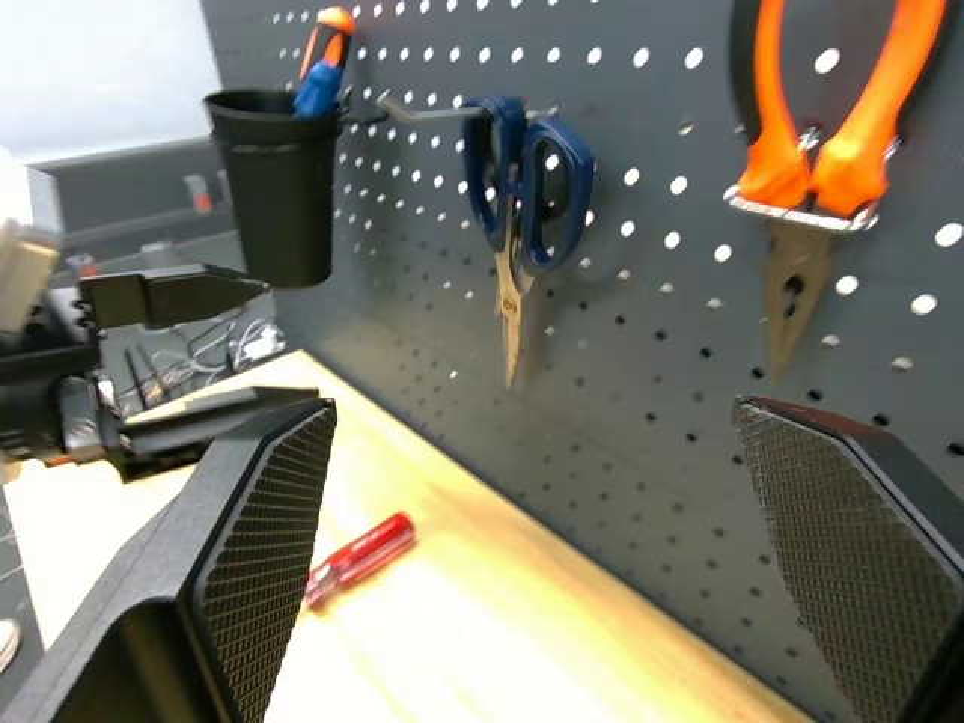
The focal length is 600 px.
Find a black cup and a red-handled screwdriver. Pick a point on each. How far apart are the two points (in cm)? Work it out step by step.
Black cup: pixel (276, 154), depth: about 33.8 cm
Red-handled screwdriver: pixel (389, 538), depth: about 40.6 cm
Difference in the image plane: about 24.5 cm
Depth difference = 40.6 - 33.8 = 6.8 cm
Distance = sqrt(difference in the image plane^2 + depth difference^2) = sqrt(24.5^2 + 6.8^2) = 25.4 cm
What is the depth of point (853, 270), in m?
0.209
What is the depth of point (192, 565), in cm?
6.0
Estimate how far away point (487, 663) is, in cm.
33.5
